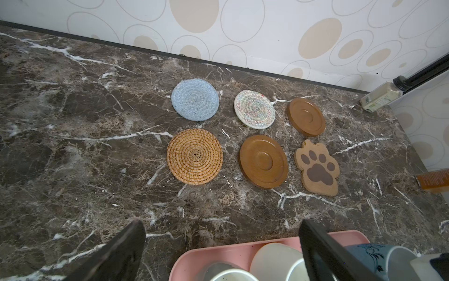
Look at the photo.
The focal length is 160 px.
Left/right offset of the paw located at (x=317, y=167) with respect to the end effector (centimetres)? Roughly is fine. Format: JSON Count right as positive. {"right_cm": 22}
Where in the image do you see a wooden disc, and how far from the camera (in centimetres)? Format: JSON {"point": [306, 116], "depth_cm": 42}
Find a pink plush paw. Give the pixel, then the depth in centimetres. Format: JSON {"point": null, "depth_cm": null}
